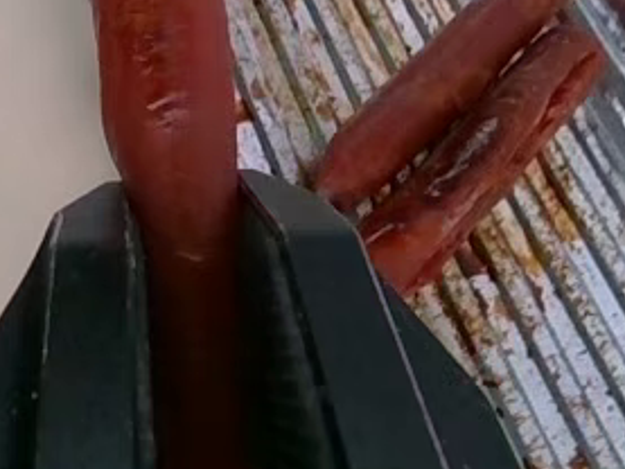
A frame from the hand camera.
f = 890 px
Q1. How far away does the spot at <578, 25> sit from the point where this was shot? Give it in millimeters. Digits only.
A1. 223

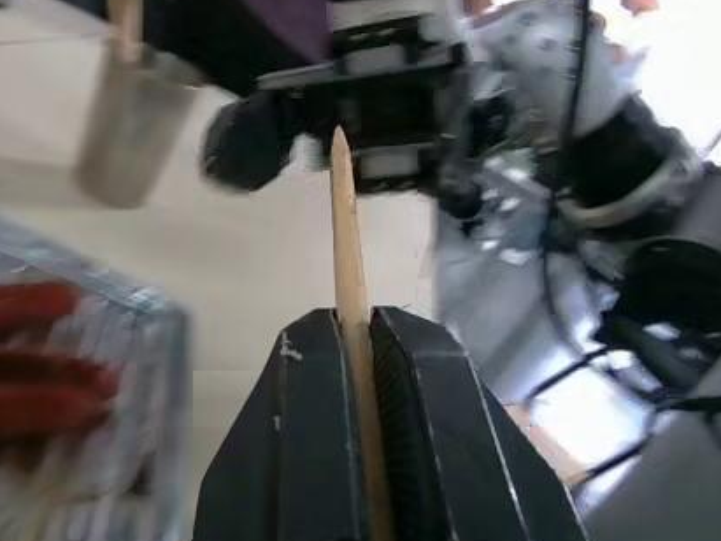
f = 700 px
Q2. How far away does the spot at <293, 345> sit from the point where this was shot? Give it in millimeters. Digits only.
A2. 80

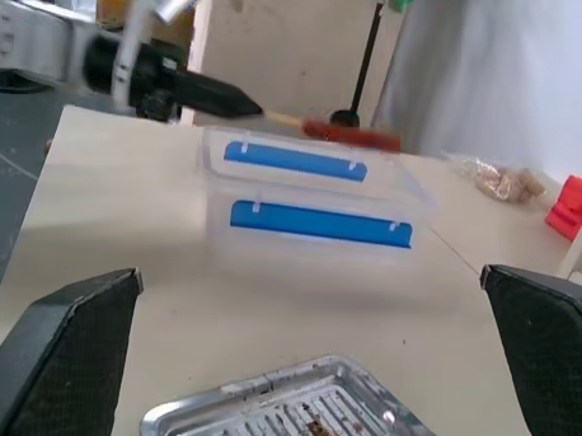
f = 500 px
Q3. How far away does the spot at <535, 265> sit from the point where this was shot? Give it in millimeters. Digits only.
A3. 543

